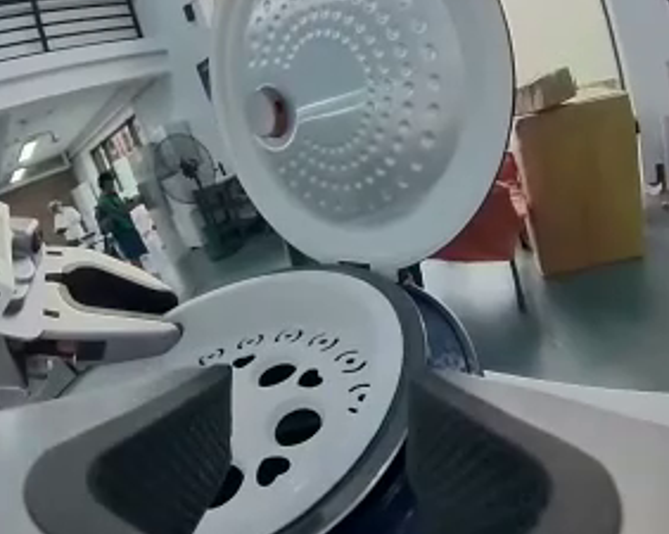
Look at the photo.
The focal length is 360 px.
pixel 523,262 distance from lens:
1.833 m
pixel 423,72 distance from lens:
0.174 m
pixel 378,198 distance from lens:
0.232 m
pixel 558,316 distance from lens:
1.413 m
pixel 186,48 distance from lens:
3.377 m
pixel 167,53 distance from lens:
3.567 m
